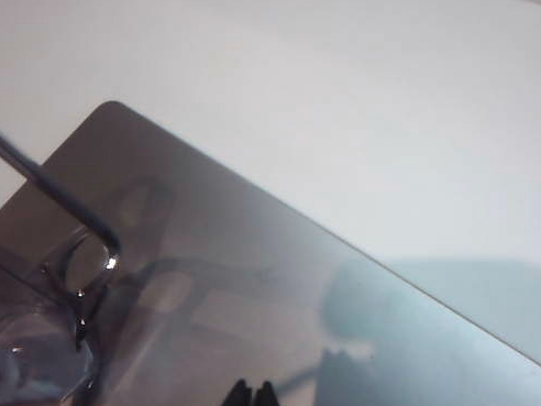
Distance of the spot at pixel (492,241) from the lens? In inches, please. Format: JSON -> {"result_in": 7.5}
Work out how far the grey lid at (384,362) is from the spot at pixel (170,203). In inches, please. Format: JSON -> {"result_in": 4.4}
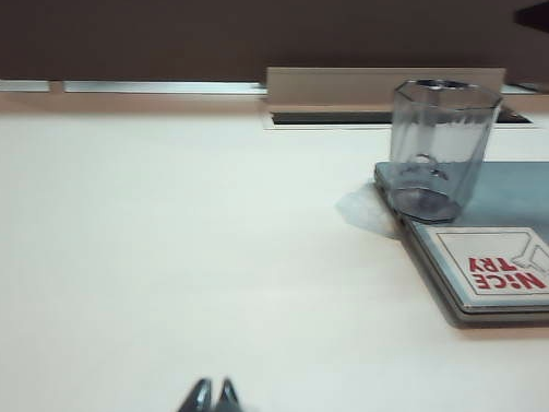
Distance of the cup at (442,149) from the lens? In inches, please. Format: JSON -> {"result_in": 16.0}
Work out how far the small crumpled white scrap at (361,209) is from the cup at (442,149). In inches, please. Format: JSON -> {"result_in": 4.1}
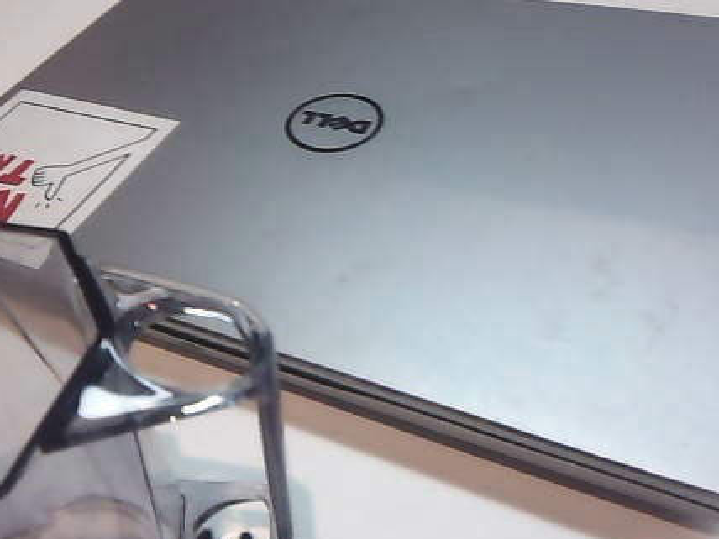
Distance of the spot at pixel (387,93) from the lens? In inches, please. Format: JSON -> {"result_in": 12.6}
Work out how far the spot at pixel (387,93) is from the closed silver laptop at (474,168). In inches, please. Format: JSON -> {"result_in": 2.4}
